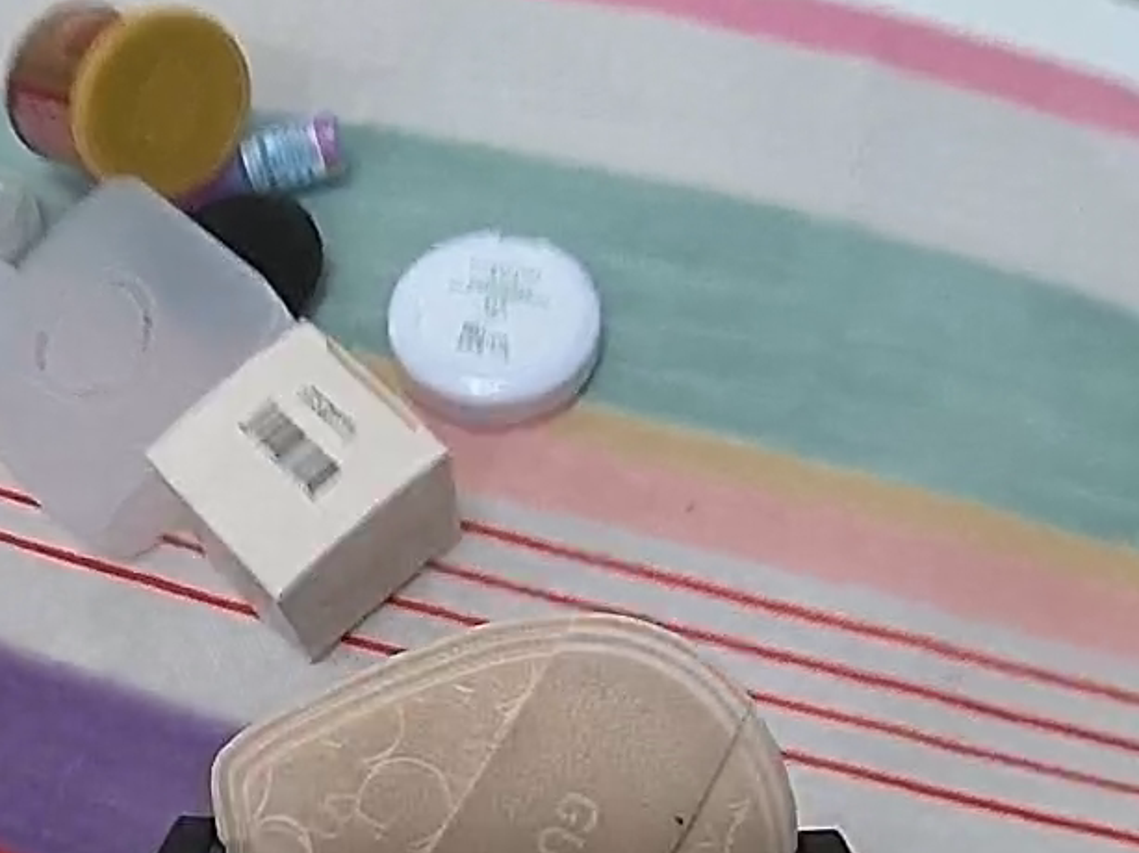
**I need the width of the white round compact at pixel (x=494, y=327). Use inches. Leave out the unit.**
2.2

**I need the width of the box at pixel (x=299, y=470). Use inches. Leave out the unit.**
2.1

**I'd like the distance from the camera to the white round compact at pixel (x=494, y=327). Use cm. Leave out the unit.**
29.5

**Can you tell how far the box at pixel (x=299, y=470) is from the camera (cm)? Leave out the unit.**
24.7

